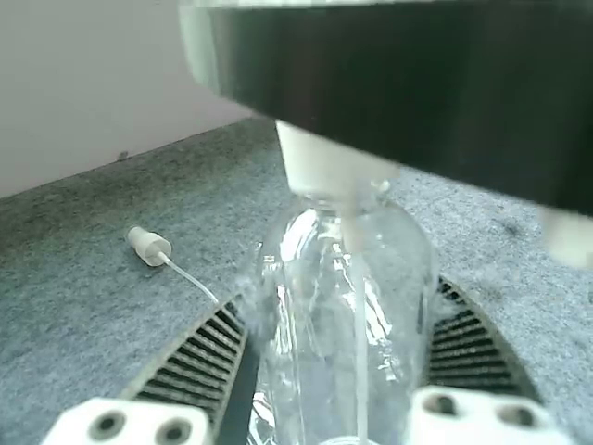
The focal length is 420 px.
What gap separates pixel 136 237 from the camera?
33.3 centimetres

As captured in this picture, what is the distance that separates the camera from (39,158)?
42.5cm

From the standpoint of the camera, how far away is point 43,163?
429mm

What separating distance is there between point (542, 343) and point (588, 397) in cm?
3.9

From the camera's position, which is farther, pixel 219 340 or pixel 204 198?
pixel 204 198

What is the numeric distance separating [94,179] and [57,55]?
0.404 feet

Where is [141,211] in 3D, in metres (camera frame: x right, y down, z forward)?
(-0.145, -0.010, 0.392)

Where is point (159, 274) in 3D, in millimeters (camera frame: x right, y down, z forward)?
(-104, 40, 320)

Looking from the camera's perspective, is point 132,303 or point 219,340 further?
point 132,303

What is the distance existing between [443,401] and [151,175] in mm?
421

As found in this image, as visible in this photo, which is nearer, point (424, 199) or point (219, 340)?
point (219, 340)

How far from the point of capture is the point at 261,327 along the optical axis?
11.2cm

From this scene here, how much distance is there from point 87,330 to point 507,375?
265mm

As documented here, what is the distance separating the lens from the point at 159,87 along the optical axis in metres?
0.481

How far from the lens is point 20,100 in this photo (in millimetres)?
394

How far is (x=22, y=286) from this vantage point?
31.0 cm

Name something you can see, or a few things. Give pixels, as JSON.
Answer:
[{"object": "clear plastic bottle", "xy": [337, 305]}]

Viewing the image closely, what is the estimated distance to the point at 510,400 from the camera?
0.248ft
